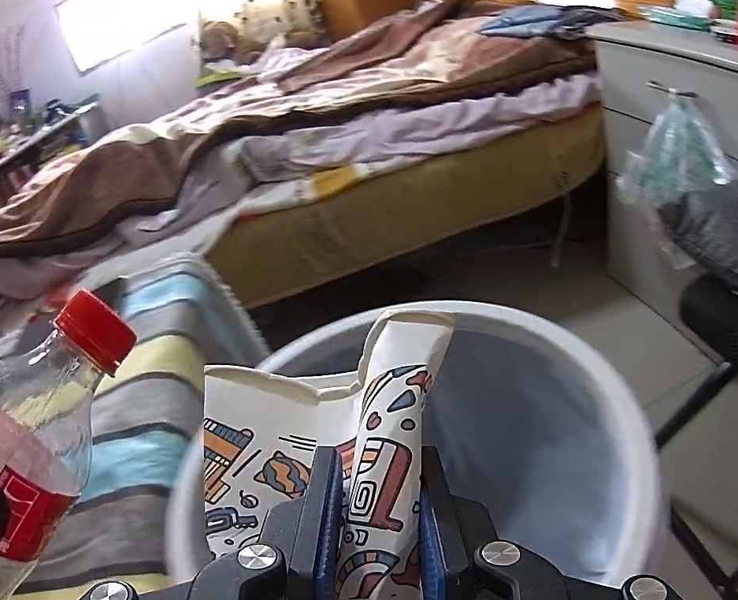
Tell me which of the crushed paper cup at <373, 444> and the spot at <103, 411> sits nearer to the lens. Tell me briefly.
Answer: the crushed paper cup at <373, 444>
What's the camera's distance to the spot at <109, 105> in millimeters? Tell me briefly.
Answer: It's about 2441 mm away.
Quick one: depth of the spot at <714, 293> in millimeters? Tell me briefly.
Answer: Around 386 mm.
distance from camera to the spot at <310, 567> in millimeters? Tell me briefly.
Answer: Roughly 72 mm from the viewpoint.
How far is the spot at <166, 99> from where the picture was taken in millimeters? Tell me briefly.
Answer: Maybe 2529 mm.
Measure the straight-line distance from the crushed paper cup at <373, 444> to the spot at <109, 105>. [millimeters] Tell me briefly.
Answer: Best guess: 3057 mm.
